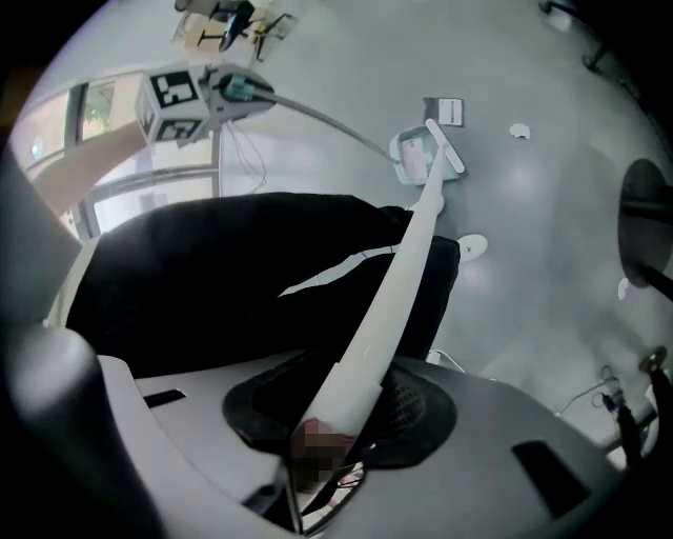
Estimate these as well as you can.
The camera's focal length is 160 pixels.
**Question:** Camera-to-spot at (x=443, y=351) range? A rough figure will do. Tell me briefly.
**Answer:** The depth is 31 inches.

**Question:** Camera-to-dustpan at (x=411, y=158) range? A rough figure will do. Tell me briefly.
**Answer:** The depth is 24 inches.

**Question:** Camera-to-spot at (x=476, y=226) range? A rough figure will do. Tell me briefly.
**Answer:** The depth is 21 inches.

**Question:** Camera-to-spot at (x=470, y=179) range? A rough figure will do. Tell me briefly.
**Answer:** The depth is 20 inches.

